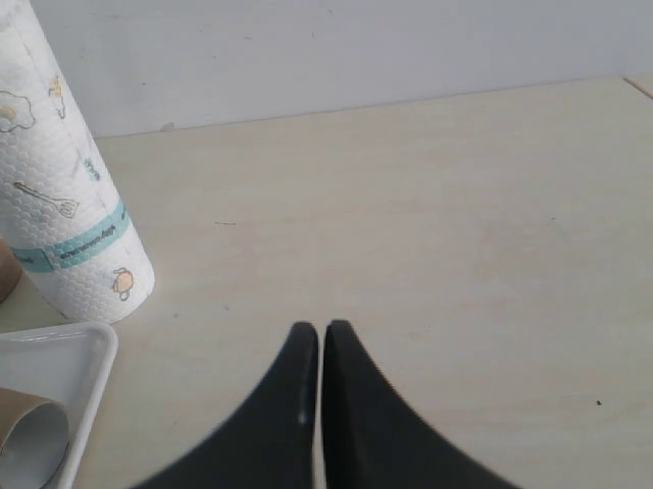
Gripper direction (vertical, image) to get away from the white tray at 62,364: up.
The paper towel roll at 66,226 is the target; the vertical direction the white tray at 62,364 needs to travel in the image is up.
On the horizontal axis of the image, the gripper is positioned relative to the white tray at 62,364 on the right.
